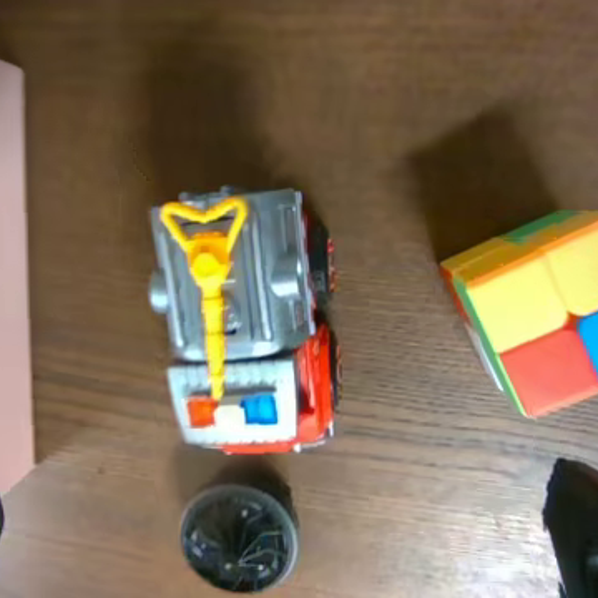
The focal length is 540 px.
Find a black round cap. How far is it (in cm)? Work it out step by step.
Pixel: (238, 535)
Endpoints: (181, 538), (298, 538)
Size in the image = 298 - 181 = 117 px
True size: about 5.0 cm
Distance = focal length * true size / size in the image = 540 * 5.0 / 117 = 23.1 cm
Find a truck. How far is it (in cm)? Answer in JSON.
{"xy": [238, 324], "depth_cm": 16.3}
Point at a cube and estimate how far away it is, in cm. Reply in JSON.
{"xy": [563, 316], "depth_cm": 16.8}
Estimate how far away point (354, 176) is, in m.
0.22
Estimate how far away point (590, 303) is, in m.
0.17
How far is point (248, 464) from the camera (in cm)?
24.8
